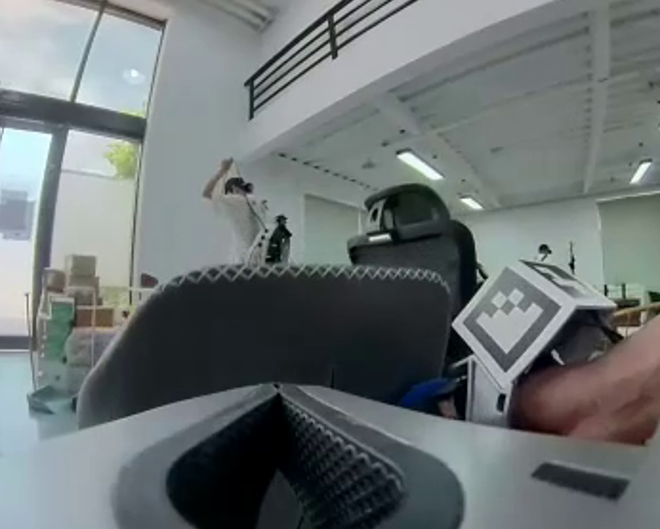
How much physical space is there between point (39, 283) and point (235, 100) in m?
3.231

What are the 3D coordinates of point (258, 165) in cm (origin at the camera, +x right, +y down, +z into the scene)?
(-94.1, -134.3, 364.9)

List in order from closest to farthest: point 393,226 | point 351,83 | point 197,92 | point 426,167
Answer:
point 393,226, point 351,83, point 197,92, point 426,167

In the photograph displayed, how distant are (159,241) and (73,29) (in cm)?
293.2

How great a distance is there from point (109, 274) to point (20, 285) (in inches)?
37.29

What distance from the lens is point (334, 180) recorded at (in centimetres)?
477.4

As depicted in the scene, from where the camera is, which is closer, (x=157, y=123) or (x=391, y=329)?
(x=391, y=329)

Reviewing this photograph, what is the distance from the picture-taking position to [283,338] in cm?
19.5

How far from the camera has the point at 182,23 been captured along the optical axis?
2705mm

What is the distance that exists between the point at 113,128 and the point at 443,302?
3654mm

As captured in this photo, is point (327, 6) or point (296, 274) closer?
point (296, 274)

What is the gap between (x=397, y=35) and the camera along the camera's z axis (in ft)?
6.254

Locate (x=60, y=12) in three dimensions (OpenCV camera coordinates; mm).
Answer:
(-3119, -3059, 1757)

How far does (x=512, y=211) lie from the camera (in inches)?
216.31

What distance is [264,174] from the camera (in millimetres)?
3717

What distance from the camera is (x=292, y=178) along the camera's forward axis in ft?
13.444

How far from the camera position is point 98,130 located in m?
2.330

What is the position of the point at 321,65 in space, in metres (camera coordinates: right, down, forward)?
(-0.023, -1.992, 2.537)

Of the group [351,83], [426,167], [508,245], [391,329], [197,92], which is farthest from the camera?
[508,245]

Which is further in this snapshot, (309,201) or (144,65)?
(309,201)

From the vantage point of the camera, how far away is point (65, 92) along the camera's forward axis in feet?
6.585

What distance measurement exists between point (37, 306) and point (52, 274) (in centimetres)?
60.5

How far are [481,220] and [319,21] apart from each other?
16.312 ft
